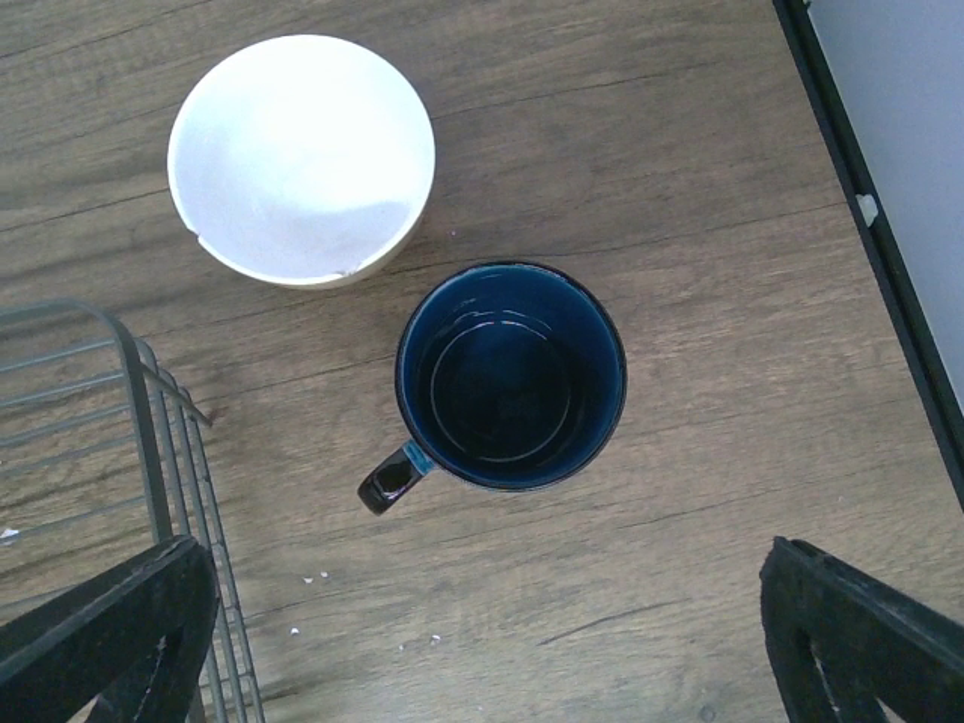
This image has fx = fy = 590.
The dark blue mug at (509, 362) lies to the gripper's right.
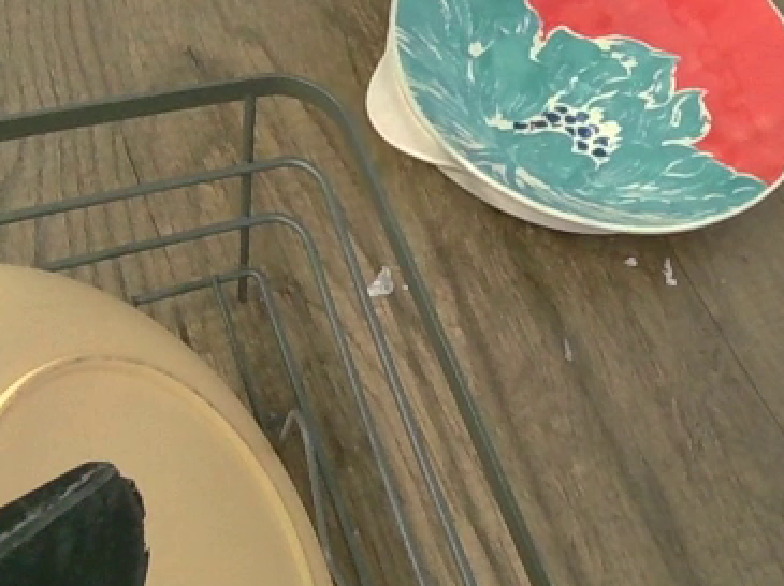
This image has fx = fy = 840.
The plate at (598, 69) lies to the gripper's right.
